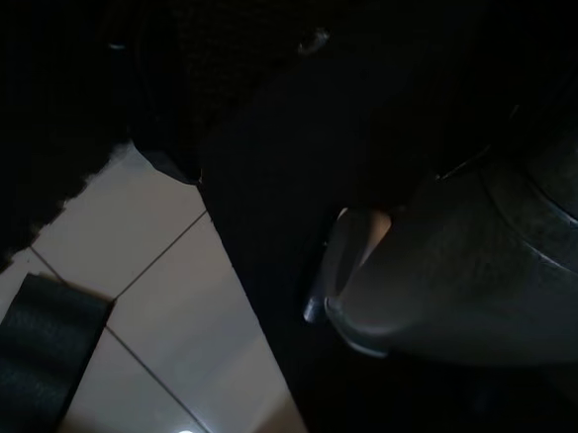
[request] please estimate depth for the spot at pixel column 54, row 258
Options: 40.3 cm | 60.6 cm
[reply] 60.6 cm
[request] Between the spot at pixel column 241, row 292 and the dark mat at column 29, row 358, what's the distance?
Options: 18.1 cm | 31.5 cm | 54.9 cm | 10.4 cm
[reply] 31.5 cm
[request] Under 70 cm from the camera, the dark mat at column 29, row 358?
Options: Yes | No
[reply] Yes
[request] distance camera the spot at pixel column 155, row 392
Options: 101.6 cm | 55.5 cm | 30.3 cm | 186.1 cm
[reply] 55.5 cm
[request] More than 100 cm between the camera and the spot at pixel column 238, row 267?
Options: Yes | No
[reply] No
